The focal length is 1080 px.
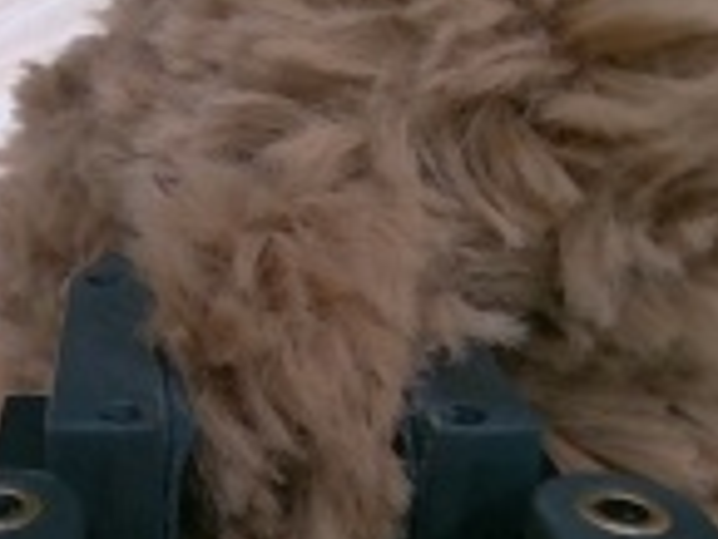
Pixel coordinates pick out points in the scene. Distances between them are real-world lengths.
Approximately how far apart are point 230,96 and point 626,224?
0.04 m

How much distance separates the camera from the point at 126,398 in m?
0.08

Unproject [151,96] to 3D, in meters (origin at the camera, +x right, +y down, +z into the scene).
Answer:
(-0.020, -0.017, 0.101)

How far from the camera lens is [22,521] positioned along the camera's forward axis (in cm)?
6.7

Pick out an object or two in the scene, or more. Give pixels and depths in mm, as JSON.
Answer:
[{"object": "bear", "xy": [641, 170], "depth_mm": 92}]

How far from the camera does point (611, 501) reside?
0.249 feet

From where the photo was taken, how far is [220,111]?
95 mm

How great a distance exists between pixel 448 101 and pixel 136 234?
29 mm

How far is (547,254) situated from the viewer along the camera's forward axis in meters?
0.09

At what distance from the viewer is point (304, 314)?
0.279 ft

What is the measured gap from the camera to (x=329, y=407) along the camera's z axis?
0.08m

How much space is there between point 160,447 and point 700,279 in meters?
0.04

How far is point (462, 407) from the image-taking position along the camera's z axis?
83 millimetres

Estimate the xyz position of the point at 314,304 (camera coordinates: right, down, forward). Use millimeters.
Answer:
(-4, 3, 86)
